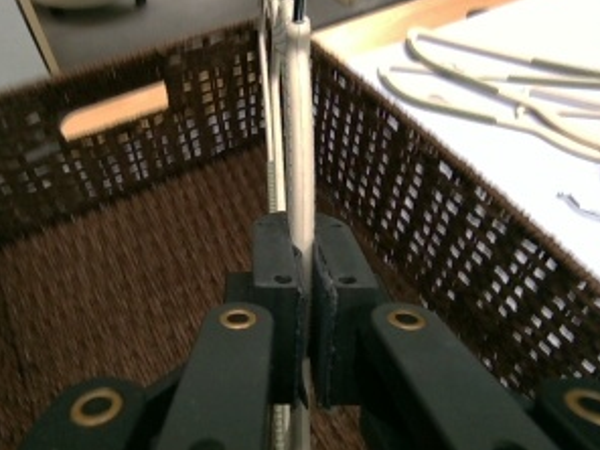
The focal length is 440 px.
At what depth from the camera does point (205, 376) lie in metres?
0.059

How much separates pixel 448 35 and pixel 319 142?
11.48 inches

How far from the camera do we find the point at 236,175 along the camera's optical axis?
1.221 ft

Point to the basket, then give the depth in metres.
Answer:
[104, 294], 0.298 metres

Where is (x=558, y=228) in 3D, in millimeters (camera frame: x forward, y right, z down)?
(370, 203, 2)

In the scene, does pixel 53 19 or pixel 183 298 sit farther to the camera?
pixel 53 19

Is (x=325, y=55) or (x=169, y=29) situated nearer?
(x=325, y=55)

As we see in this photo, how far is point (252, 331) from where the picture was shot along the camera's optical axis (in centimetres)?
6.9

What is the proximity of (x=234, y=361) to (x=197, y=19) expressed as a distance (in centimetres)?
183.6

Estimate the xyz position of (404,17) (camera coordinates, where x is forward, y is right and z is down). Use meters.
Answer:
(0.592, 0.135, -0.272)

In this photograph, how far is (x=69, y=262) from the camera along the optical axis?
311 millimetres

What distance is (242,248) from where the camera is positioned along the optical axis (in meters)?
0.330

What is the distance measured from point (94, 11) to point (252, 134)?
1.676 meters

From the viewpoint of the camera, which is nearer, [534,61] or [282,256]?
[282,256]

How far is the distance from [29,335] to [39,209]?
95mm

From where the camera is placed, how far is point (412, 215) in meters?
0.282

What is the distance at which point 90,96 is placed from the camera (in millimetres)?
281

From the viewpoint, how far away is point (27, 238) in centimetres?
32.0
